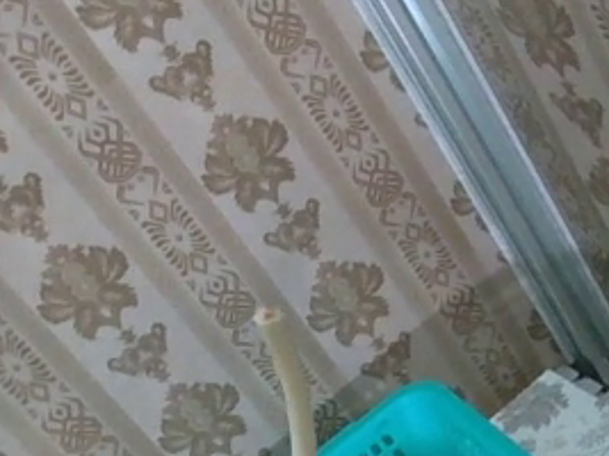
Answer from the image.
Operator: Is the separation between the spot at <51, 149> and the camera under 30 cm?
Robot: nope
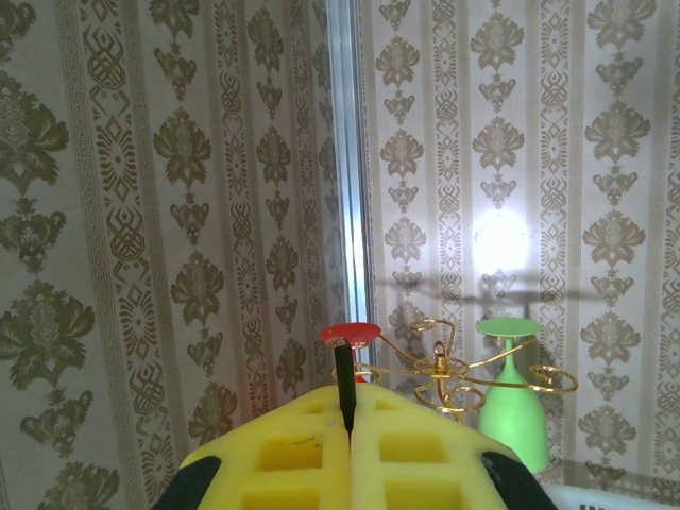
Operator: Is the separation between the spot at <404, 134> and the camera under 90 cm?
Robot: yep
